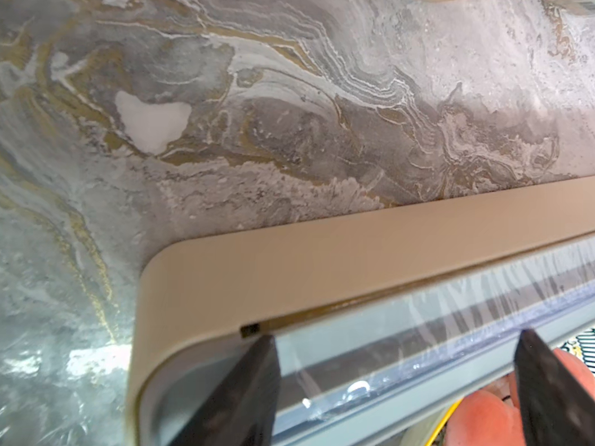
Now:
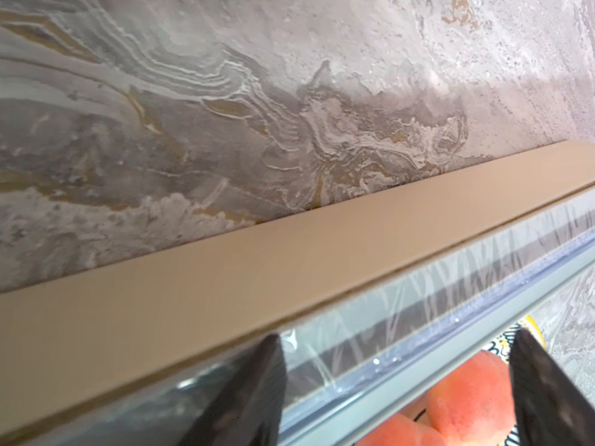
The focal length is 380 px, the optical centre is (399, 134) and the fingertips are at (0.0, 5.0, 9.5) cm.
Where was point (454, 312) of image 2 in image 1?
[552, 300]
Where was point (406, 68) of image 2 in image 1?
[516, 92]
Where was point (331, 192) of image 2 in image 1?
[451, 191]
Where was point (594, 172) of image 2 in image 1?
out of view
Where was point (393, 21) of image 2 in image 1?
[511, 52]
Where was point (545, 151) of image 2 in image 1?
out of view
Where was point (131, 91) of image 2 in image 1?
[336, 98]
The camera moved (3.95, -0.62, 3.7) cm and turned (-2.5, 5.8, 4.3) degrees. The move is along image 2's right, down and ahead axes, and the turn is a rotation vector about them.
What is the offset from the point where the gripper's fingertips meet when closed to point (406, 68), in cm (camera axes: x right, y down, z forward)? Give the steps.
In image 1: (516, 92)
Lens distortion: small
Corrected for the turn = (516, 92) rotated by (2.5, -5.8, -4.3) degrees = (472, 69)
Disparity in x = 472 − 406 = 66 px
Pixels from centre = 472 − 399 = 73 px
Depth = (focal length × move right − pixels from centre × move ahead) / disparity = (380 × 3.95 − 73 × 3.7) / 66 = (1501 − 270.1) / 66 = 1230.9 / 66 = 18.7 cm
Right of the camera ≈ 0.4 cm
Down from the camera ≈ -3.0 cm
Offset = (right, down, depth) − fingertips = (0.4, -3.0, 18.7) − (0.0, 5.0, 9.5) = (0.4, -8.0, 9.2) cm
Between the fingers? no
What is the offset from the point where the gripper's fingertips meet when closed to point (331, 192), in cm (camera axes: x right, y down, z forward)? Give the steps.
In image 1: (451, 191)
Lens distortion: small
Corrected for the turn = (451, 191) rotated by (2.5, -5.8, -4.3) degrees = (416, 171)
Disparity in x = 416 − 331 = 85 px
Pixels from centre = 416 − 399 = 17 px
Depth = (focal length × move right − pixels from centre × move ahead) / disparity = (380 × 3.95 − 17 × 3.7) / 85 = (1501 − 62.9) / 85 = 1438.1 / 85 = 16.9 cm
Right of the camera ≈ -3.0 cm
Down from the camera ≈ 2.4 cm
Offset = (right, down, depth) − fingertips = (-3.0, 2.4, 16.9) − (0.0, 5.0, 9.5) = (-3.0, -2.6, 7.4) cm
Between the fingers? no
